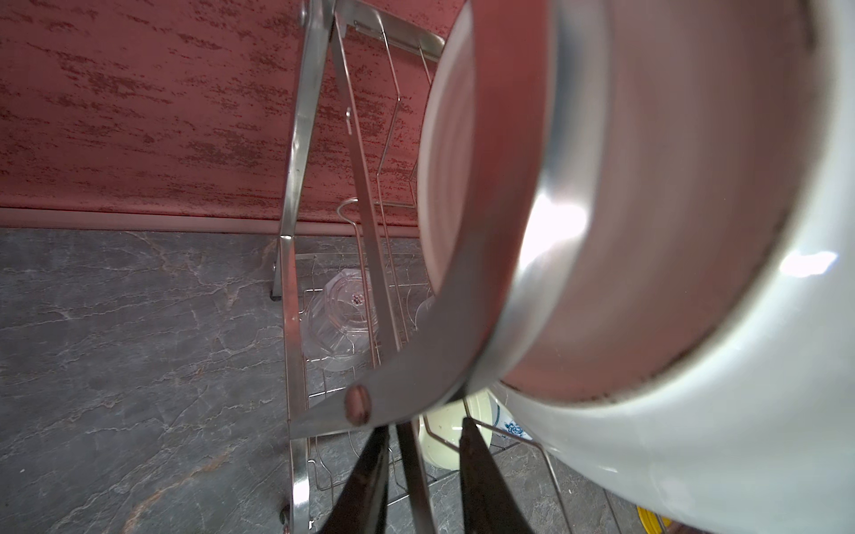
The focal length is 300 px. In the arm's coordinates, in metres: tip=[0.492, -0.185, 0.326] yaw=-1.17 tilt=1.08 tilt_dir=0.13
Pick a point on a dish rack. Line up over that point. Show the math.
Dish rack: pixel (417, 477)
Spot straight below the gripper: (419, 439)
Offset right in the image ≈ 0.000 m
Offset up in the image ≈ -0.010 m
Image right, in the arm's axes = (cos(yaw), sin(yaw)) = (cos(-1.17), sin(-1.17)) = (0.390, -0.921)
Image up, in the arm's axes = (-sin(yaw), cos(yaw)) = (0.921, 0.390)
Move = offset right × image right + offset up × image up = 0.000 × (0.390, -0.921) + (-0.010) × (0.921, 0.390) = (-0.009, -0.004) m
New position = tip + move = (0.492, -0.185) + (-0.009, -0.004) = (0.483, -0.189) m
Distance to move = √((-0.009)² + (-0.004)²) = 0.010 m
Lined up to begin with (within 0.02 m)? 0.010 < 0.02, so yes
